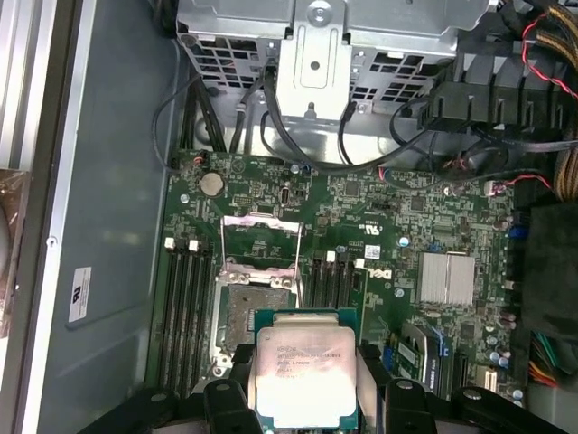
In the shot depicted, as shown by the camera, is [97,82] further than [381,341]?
No

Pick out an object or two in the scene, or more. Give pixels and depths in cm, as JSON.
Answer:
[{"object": "finned heat sink", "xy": [445, 276], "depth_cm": 29.9}, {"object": "cpu cover", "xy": [259, 242], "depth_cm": 31.4}]

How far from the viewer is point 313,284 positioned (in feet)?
1.005

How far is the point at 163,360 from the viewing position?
12.05 inches

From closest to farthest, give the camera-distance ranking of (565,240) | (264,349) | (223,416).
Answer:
(223,416)
(264,349)
(565,240)

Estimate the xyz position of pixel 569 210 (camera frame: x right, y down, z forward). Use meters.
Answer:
(0.197, -0.008, 0.247)

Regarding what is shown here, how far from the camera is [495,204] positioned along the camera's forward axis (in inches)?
12.31

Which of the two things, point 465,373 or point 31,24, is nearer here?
point 465,373

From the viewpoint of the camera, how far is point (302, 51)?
239 mm

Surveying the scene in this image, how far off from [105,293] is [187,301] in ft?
0.289

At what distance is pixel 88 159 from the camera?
0.187 metres

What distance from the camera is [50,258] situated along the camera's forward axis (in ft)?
0.544

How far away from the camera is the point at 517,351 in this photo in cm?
29.3

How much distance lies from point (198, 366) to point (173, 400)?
21.9cm

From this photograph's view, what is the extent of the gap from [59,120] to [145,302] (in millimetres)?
174

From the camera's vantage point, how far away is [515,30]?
0.229 meters

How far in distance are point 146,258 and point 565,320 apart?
0.313m

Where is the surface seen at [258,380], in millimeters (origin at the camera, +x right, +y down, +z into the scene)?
(-12, 68, 152)
